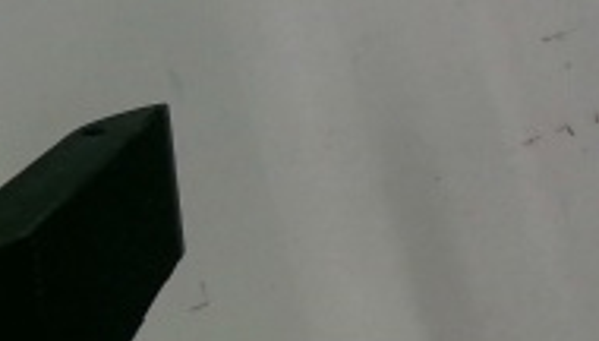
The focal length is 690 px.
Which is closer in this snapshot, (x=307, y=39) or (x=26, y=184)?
(x=26, y=184)

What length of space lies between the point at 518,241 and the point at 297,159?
0.069 metres

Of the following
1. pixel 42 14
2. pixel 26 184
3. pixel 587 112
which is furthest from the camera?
pixel 42 14

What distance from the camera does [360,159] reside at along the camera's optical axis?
7.96 inches

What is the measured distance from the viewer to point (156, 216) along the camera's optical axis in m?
0.096

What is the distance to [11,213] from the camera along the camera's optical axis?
7.4 cm

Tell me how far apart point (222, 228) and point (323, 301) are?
0.036m

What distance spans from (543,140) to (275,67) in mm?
82

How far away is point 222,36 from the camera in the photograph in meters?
0.207

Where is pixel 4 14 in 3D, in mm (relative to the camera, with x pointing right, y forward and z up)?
(-87, 217, 47)

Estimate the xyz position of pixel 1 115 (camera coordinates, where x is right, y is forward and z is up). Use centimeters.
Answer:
(-8.6, 21.8, 1.7)

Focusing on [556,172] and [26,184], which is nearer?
[26,184]

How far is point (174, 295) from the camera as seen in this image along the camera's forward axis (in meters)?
0.212

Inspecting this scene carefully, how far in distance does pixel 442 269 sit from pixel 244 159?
0.066 m

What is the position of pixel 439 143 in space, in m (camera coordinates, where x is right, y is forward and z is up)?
(0.041, 0.198, 0.008)

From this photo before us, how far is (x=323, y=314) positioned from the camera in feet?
0.676

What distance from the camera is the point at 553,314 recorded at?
0.195 m

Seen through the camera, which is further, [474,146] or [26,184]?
[474,146]

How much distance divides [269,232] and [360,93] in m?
0.049

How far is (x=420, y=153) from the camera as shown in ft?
0.654

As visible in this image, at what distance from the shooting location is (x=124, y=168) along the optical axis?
8.7 cm

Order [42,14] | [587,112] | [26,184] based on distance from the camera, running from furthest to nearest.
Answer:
1. [42,14]
2. [587,112]
3. [26,184]

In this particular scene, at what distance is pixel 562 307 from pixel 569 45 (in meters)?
0.077
